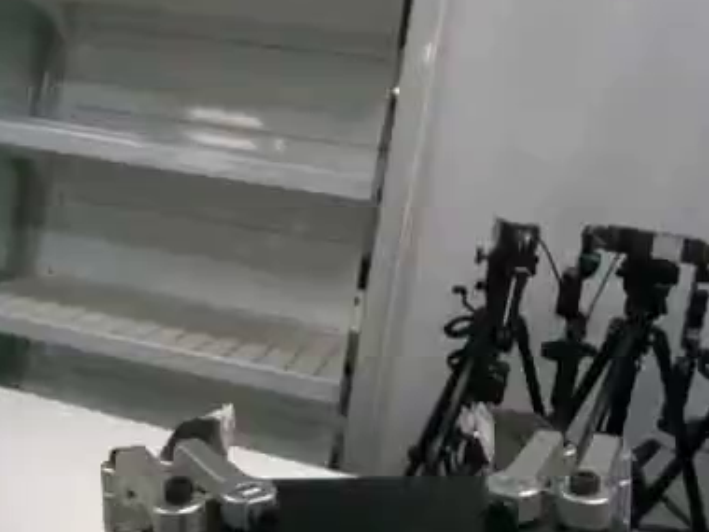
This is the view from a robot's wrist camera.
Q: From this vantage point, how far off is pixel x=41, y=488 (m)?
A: Somewhere near 0.509 meters.
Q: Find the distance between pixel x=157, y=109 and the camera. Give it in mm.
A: About 1544 millimeters from the camera.
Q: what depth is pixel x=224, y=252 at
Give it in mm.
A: Its depth is about 1513 millimeters.
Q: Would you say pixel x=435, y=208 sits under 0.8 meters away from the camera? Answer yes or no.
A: no
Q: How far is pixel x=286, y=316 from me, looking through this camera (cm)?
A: Estimated at 149.8 centimeters.
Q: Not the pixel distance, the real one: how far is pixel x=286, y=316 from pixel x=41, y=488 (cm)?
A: Around 99.6 centimeters, point to point.
